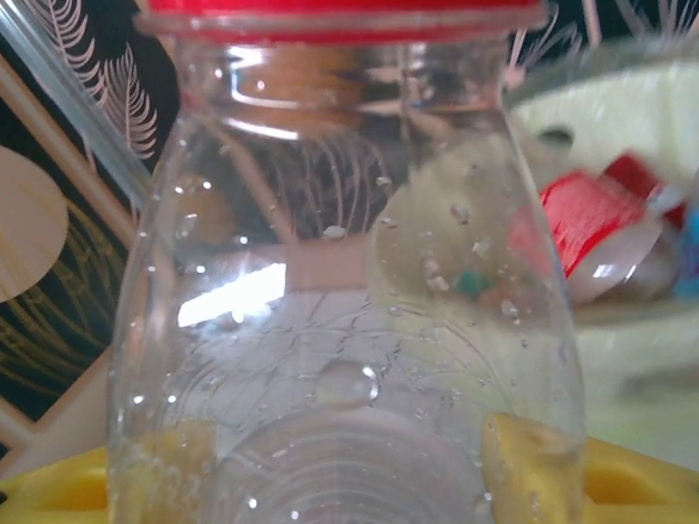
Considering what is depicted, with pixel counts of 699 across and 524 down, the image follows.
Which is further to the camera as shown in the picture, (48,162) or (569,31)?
(48,162)

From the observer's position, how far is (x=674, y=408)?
191 mm

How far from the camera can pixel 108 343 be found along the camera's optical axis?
2.676 feet

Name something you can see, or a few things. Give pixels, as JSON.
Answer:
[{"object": "clear bottle", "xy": [350, 335]}]

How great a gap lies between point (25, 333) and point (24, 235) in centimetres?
15.3

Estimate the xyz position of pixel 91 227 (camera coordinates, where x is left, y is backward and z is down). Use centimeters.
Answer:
(45.1, -81.1, -6.0)

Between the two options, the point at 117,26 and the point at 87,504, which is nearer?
the point at 87,504

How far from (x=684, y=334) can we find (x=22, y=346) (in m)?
0.829

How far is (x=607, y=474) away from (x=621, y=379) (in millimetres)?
143

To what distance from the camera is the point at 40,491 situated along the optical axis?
63mm

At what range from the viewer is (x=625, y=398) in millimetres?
200

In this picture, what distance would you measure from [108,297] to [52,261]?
0.111 metres

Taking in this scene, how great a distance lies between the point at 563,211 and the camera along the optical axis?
0.259 meters

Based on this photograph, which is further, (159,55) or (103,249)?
(103,249)

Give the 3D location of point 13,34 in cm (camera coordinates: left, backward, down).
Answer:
(51.5, -70.9, -34.9)

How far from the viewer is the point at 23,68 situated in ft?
2.417

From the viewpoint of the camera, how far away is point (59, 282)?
76.0 cm

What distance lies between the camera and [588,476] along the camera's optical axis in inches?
2.82
